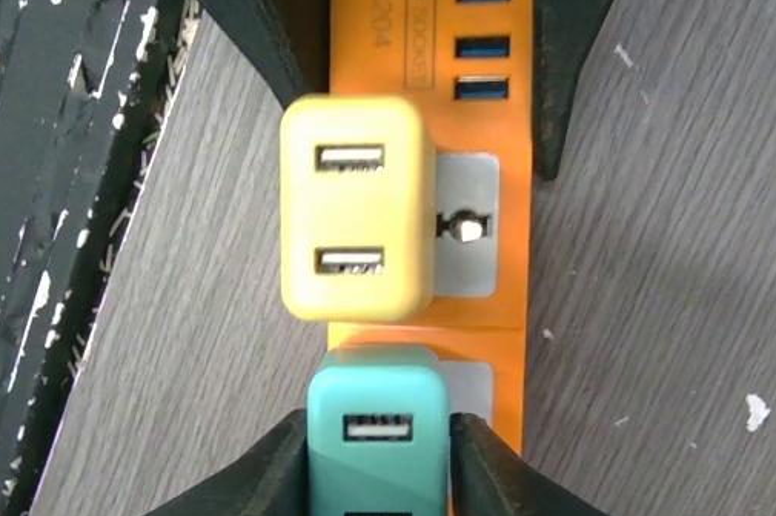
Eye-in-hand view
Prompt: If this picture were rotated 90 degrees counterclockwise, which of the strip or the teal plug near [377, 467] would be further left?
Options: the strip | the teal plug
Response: the strip

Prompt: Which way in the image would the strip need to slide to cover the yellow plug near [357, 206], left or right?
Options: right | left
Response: left

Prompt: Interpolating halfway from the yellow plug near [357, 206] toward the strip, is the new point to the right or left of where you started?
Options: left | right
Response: right

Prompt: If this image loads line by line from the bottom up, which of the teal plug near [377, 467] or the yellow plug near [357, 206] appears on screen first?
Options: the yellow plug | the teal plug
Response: the teal plug

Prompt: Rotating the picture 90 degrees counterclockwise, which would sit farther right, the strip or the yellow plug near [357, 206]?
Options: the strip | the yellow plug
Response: the strip

